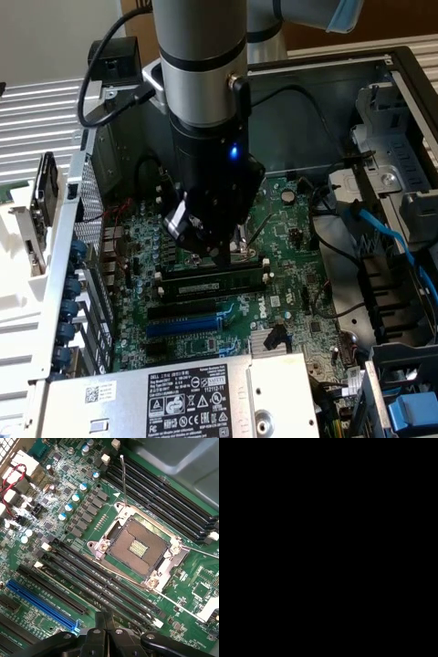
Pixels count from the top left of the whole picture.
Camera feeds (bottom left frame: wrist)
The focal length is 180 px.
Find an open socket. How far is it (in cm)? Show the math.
Position in the image: (139, 545)
Opposite edges: (108, 527), (170, 570)
Apparent size = sqrt((170 - 108)**2 + (570 - 527)**2) = 75 px
Actual size ~ 8.7 cm
Depth = focal length * actual size / apparent size = 180 * 8.7 / 75 = 20.9 cm
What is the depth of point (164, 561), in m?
0.210
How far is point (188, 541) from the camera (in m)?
0.216
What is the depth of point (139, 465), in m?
0.209
